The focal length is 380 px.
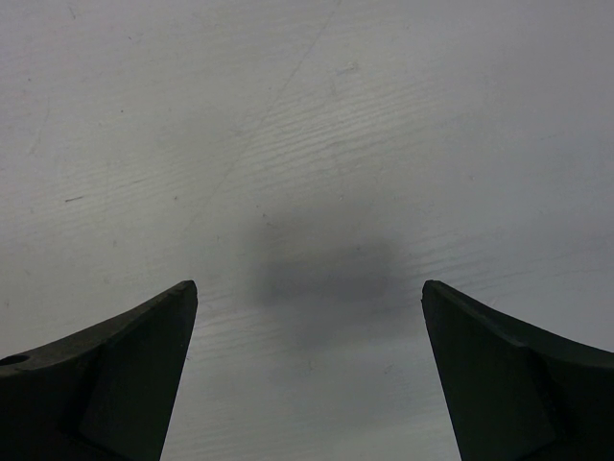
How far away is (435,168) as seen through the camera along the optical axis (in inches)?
6.90

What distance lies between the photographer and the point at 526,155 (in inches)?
6.80

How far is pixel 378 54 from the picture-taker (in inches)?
6.65

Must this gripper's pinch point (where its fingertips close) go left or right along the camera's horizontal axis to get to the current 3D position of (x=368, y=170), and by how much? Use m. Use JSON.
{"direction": "right", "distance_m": 0.027}

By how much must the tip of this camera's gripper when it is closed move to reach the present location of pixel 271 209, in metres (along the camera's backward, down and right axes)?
(-0.031, -0.031, -0.019)

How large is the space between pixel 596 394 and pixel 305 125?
14.7 centimetres

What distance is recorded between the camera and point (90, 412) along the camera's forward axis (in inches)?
3.09

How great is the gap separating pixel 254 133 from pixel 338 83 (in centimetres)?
4.5

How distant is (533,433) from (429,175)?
0.399ft

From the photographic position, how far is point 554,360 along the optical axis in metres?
0.070

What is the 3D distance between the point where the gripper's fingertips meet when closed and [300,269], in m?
0.035

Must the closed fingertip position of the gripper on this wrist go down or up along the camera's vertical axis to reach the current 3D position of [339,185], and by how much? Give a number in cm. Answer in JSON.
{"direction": "up", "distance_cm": 4.2}

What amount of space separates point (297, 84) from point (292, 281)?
0.303ft

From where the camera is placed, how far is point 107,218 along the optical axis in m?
0.184

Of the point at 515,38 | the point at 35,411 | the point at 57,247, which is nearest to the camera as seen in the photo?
the point at 35,411

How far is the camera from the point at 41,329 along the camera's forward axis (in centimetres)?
19.3

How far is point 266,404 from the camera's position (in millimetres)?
194

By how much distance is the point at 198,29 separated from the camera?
170mm

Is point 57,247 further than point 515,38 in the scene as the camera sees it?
Yes

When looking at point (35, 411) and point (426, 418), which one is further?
point (426, 418)

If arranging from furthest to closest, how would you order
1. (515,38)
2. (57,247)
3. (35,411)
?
(57,247) > (515,38) > (35,411)

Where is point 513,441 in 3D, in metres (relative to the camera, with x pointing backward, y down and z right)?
(-0.083, 0.046, 0.044)

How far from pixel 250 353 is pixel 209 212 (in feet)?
0.242

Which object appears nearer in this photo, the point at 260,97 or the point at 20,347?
the point at 260,97

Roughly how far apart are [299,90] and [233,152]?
0.042 m

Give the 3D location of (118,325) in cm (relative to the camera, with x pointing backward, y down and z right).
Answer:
(-9.8, 2.3, -5.1)

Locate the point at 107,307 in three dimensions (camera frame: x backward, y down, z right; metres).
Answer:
(-0.190, 0.036, -0.105)
